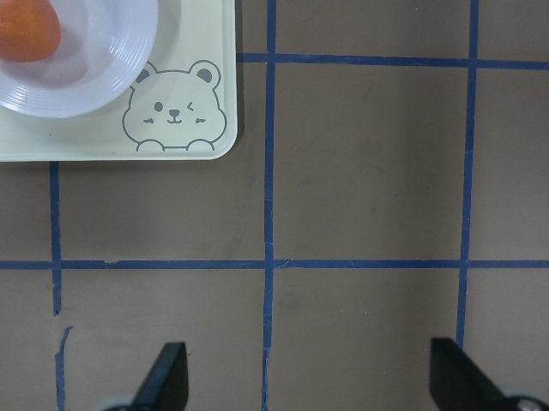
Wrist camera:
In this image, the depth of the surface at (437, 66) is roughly 461 millimeters.
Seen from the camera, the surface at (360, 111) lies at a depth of 461 millimeters.
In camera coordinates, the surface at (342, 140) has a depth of 463 millimeters.
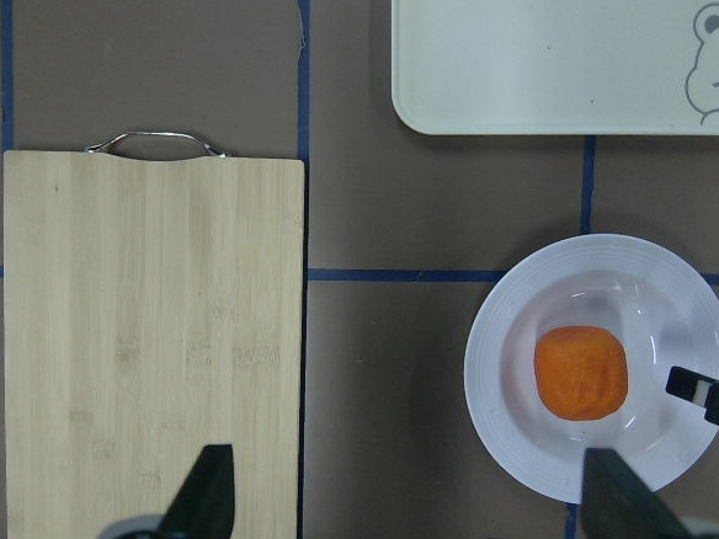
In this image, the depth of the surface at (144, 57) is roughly 463 millimeters.
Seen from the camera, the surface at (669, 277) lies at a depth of 464 millimeters.
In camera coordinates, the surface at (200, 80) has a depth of 466 millimeters.
